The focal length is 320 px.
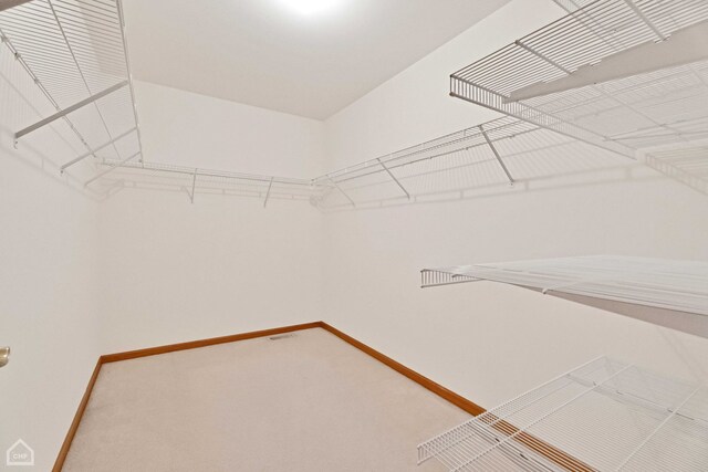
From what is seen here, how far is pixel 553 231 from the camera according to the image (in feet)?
5.04

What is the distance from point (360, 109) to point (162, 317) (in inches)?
103

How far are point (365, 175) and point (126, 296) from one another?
7.49 feet

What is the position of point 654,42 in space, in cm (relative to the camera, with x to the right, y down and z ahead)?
(54, -35, 57)

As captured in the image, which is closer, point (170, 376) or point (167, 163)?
point (170, 376)

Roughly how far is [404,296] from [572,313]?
1166 millimetres

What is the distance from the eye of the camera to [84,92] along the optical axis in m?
1.30

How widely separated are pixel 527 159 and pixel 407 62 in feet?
4.10

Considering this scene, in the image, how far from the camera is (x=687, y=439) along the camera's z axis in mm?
870

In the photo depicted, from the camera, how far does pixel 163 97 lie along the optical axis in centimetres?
281

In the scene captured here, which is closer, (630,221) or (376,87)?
(630,221)

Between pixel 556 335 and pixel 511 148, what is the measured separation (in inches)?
38.7

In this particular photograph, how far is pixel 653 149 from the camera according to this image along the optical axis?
123 cm

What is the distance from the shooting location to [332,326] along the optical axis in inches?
134

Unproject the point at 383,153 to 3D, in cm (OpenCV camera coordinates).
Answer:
(25, -71, 269)

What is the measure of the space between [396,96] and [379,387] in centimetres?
222

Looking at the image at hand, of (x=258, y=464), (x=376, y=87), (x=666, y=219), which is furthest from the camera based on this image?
(x=376, y=87)

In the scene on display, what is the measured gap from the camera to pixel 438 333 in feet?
7.01

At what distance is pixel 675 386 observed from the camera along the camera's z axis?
41.5 inches

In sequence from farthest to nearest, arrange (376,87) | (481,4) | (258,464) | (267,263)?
1. (267,263)
2. (376,87)
3. (481,4)
4. (258,464)

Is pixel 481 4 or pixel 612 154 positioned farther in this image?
pixel 481 4

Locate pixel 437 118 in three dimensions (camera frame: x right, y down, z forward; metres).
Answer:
(0.57, -0.80, 2.16)

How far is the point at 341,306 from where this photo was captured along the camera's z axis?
10.7ft
